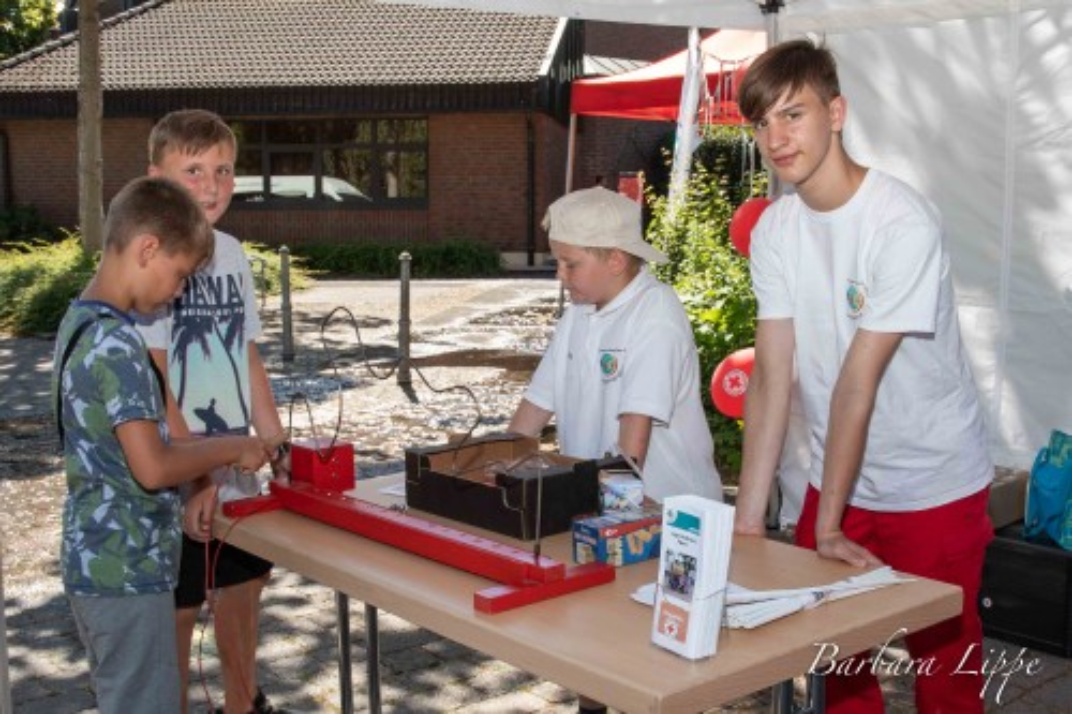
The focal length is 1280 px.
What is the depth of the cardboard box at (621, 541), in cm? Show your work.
Endpoints: (571, 543), (660, 534)
Actual span ≈ 18.0 cm
Span in the image = √((660 - 571)² + (543 - 534)²) = 89 px
Distance = focal length × actual span / span in the image = 1280 × 18.0 / 89 = 258.9 cm
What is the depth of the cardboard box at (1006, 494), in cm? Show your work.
Endpoints: (1004, 466), (997, 529)
Actual span ≈ 26.0 cm
Span in the image = √((1004 - 997)² + (529 - 466)²) = 63 px
Distance = focal length × actual span / span in the image = 1280 × 26.0 / 63 = 528.3 cm
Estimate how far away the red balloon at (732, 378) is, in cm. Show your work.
Endpoints: (747, 347), (732, 419)
Actual span ≈ 33.7 cm
Span in the image = √((747 - 732)² + (419 - 347)²) = 74 px
Distance = focal length × actual span / span in the image = 1280 × 33.7 / 74 = 582.9 cm
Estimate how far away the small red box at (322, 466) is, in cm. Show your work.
Endpoints: (289, 466), (355, 466)
Actual span ≈ 16.4 cm
Span in the image = 355 - 289 = 66 px
Distance = focal length × actual span / span in the image = 1280 × 16.4 / 66 = 318.1 cm
